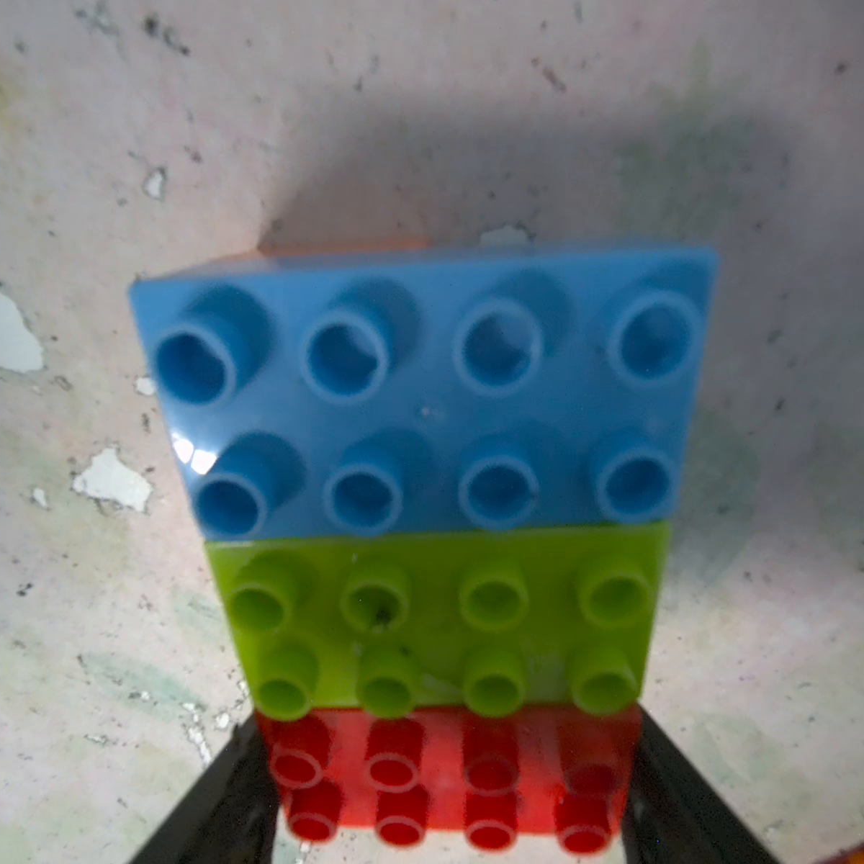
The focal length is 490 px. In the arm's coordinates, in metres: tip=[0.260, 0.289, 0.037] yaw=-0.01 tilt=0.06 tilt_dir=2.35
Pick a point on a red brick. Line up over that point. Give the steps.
Red brick: at (453, 785)
Spot straight below the gripper: (436, 723)
Gap right in the image ≈ 0.004 m
Gap up in the image ≈ 0.004 m
Image right, in the arm's axes = (cos(yaw), sin(yaw)) = (cos(-0.01), sin(-0.01)) = (1.000, -0.010)
Image up, in the arm's axes = (-sin(yaw), cos(yaw)) = (0.010, 1.000)
Move = gap right × image right + gap up × image up = 0.004 × (1.000, -0.010) + 0.004 × (0.010, 1.000) = (0.004, 0.004) m
Goal = tip + move = (0.260, 0.289) + (0.004, 0.004) = (0.264, 0.293) m
Distance to move = √(0.004² + 0.004²) = 0.006 m
Already lined up (within 0.02 m)? 0.006 < 0.02, so yes
